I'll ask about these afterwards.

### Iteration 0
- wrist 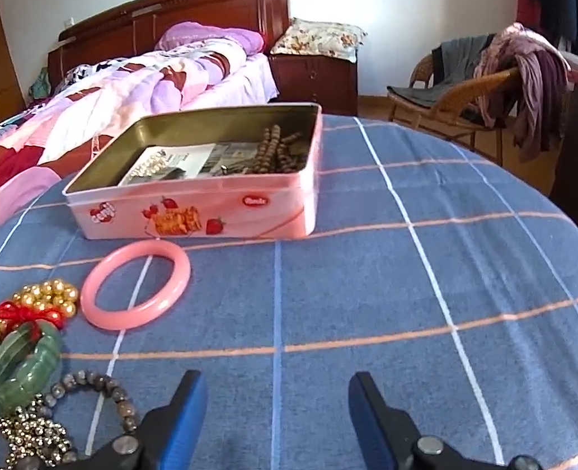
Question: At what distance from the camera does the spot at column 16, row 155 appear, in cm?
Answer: 68.7

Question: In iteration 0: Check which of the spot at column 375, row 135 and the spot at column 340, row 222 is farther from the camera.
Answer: spot at column 375, row 135


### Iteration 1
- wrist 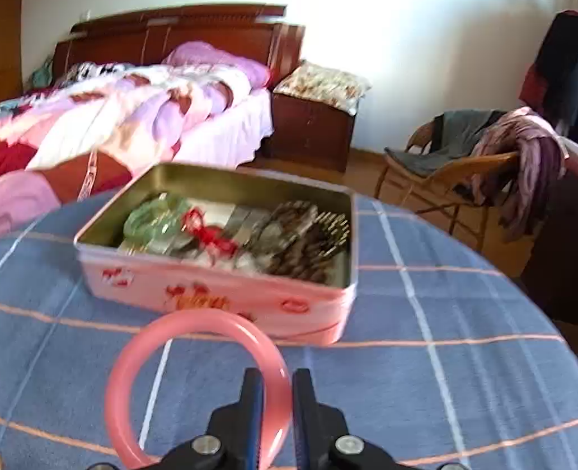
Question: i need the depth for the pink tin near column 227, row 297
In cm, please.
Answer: 20.8

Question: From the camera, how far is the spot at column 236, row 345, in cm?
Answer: 20.9

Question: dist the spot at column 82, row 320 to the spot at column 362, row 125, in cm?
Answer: 241.0

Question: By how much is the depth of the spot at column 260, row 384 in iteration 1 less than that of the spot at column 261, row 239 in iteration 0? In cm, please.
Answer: 12.9

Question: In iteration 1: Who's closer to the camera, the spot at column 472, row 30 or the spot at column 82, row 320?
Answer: spot at column 82, row 320

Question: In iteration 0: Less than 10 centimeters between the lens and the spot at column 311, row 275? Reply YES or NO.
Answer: NO

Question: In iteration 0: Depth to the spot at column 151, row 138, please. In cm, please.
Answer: 35.3

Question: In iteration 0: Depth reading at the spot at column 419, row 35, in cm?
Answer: 196.8

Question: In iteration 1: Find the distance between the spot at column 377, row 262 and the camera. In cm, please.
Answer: 30.4

